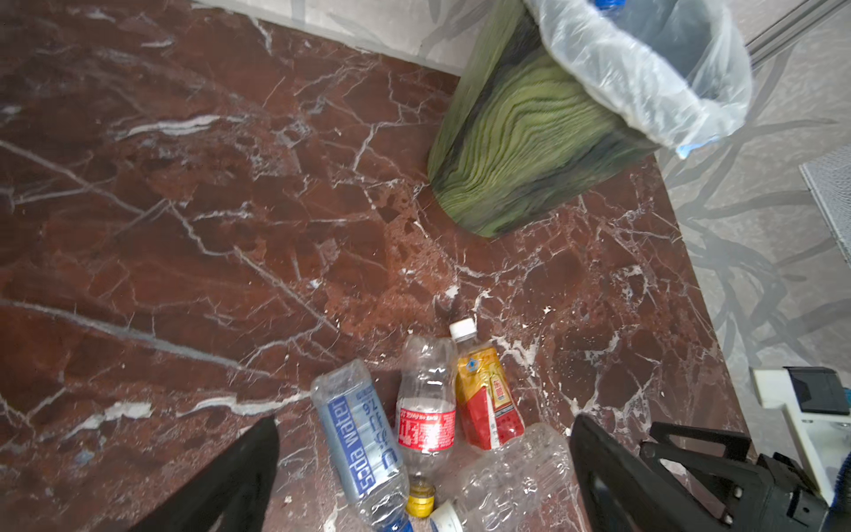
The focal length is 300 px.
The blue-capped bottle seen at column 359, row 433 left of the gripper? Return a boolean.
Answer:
True
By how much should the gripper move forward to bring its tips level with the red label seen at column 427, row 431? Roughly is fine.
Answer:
Looks like 13cm.
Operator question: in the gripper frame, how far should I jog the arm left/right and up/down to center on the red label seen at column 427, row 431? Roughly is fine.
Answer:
Go 1cm right and 17cm down.
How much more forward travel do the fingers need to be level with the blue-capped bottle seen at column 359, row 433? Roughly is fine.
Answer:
11cm along the approach axis.
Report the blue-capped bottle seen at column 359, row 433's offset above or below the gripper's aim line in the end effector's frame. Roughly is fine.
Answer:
You'd move 15cm down.
